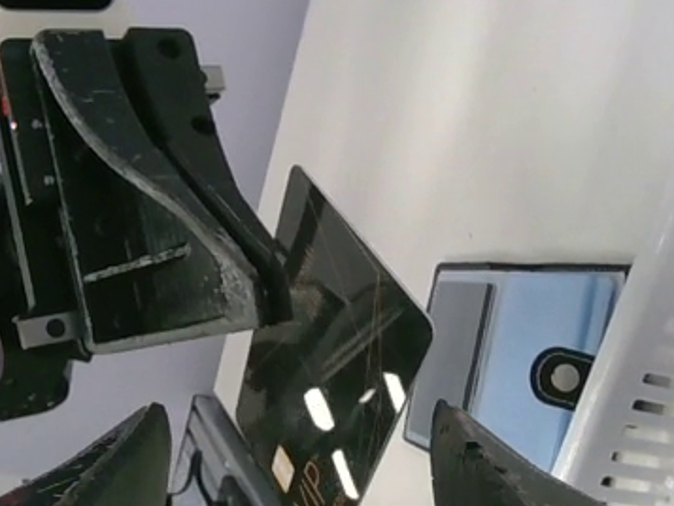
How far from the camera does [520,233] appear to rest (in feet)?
1.22

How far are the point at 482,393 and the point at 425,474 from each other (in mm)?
71

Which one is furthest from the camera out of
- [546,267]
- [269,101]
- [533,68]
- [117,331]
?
[269,101]

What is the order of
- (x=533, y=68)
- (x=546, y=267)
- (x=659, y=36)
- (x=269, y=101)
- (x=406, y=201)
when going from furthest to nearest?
(x=269, y=101)
(x=406, y=201)
(x=533, y=68)
(x=546, y=267)
(x=659, y=36)

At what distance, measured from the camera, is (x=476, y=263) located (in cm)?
39.8

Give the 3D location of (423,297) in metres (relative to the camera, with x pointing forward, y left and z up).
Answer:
(0.446, -0.052, -0.027)

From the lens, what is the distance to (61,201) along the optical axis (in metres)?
0.23

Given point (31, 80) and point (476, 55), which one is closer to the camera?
point (31, 80)

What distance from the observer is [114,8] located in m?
0.27

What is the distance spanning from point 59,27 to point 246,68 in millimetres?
625

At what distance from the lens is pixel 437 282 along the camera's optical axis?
1.408 feet

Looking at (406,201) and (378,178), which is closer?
(406,201)

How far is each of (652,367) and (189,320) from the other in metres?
0.15

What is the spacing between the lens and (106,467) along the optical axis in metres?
0.10

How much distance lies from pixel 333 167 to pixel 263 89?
27.7 centimetres

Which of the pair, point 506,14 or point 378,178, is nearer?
point 506,14

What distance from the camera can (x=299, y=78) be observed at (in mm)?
795

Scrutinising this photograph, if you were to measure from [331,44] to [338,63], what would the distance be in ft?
0.15

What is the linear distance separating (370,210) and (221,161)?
334mm

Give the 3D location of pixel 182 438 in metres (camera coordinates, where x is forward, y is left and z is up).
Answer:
(0.900, 0.193, -0.232)

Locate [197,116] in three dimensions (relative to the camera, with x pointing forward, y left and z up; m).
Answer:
(0.233, 0.043, 0.042)

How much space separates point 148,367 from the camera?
873mm

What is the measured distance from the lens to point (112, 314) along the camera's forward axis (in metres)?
0.23
